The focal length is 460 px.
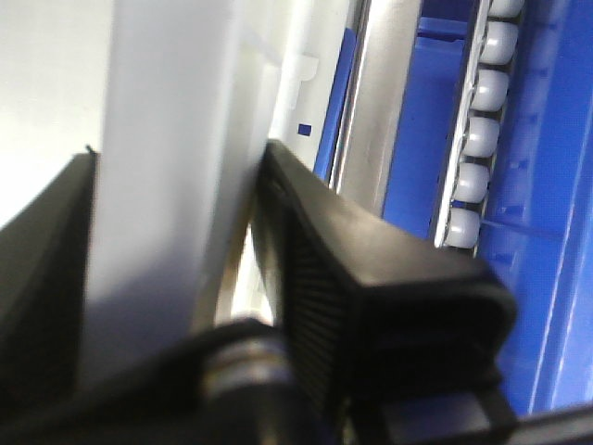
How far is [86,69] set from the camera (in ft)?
0.897

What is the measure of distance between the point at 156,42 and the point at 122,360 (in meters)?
0.052

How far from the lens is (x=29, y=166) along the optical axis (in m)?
0.272

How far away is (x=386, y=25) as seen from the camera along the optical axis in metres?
0.279

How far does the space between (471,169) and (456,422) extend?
29.1 cm

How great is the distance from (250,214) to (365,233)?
0.160 feet

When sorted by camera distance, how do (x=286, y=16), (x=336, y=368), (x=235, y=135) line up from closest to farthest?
(x=336, y=368) → (x=235, y=135) → (x=286, y=16)

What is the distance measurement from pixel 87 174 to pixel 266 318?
22.4 cm

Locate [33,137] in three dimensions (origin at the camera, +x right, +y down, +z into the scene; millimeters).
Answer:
(-153, -41, 271)

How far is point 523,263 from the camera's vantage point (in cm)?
24.9

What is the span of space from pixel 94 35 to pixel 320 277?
25.9 centimetres

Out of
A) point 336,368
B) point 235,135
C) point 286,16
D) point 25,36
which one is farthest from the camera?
point 25,36

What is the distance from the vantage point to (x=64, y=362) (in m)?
0.078

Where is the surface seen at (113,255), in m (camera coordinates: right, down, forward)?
(-0.029, 0.008, 0.075)

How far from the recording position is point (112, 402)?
0.053 meters

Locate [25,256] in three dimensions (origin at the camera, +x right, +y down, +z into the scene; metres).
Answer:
(-0.042, 0.008, 0.072)

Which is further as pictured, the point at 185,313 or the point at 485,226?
the point at 485,226

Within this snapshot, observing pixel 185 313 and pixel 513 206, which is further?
pixel 513 206

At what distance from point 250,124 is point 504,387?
210 mm

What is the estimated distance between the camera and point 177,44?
2.84 inches

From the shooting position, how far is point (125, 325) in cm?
7.6

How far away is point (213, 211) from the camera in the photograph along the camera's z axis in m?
0.081

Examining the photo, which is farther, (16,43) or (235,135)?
(16,43)
